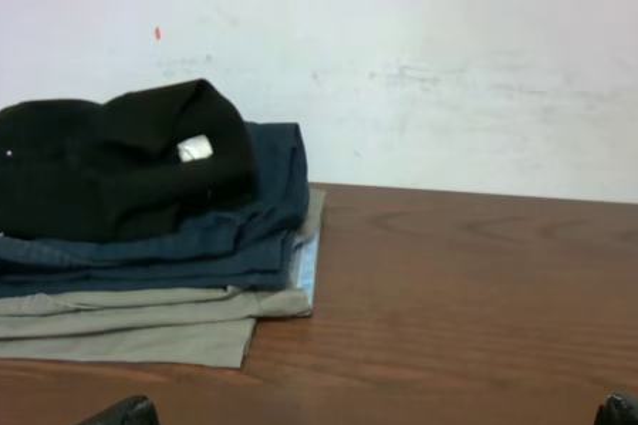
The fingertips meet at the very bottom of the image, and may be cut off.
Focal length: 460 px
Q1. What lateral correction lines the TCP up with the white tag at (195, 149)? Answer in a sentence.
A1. Measured left/right from the fingertips, the white tag at (195, 149) sits 16.8 centimetres left.

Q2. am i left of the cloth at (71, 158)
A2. no

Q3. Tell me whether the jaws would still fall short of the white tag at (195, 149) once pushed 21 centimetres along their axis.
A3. yes

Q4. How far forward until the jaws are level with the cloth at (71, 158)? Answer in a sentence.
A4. To be level with the cloth at (71, 158), the gripper must still advance 30.1 centimetres.

